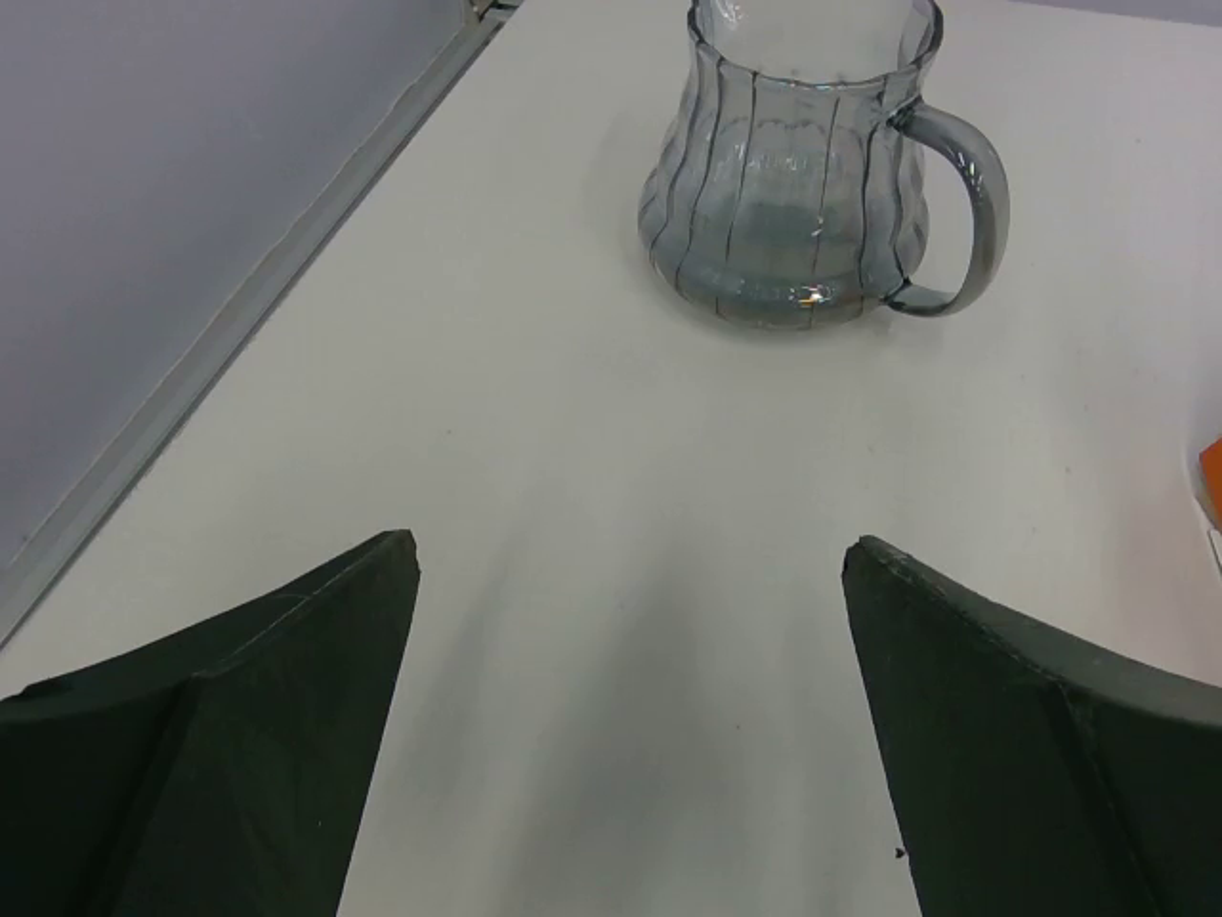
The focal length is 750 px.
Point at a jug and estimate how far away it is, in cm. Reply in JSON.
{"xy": [804, 172], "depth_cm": 22.8}
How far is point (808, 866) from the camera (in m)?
0.186
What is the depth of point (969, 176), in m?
0.213
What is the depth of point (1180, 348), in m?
0.269
